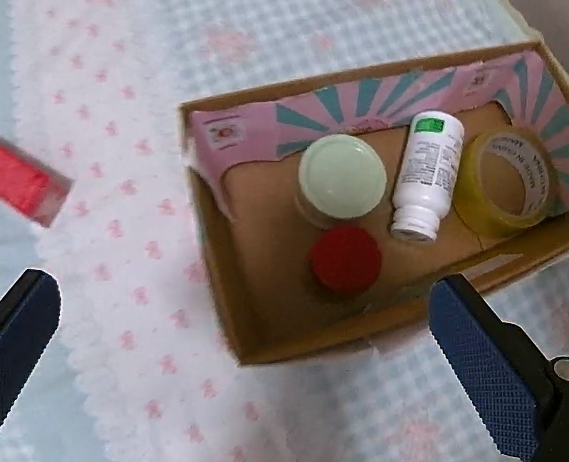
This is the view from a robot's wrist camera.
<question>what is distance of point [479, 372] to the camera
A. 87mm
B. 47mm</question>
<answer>A</answer>
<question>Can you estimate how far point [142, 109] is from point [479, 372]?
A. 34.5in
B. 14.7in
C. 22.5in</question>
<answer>B</answer>
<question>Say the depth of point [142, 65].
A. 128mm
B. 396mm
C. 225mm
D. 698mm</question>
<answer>B</answer>
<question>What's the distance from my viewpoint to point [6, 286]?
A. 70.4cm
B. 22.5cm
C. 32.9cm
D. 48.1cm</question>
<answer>C</answer>
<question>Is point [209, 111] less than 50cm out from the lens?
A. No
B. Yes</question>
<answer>B</answer>
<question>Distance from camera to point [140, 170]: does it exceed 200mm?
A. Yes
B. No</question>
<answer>A</answer>
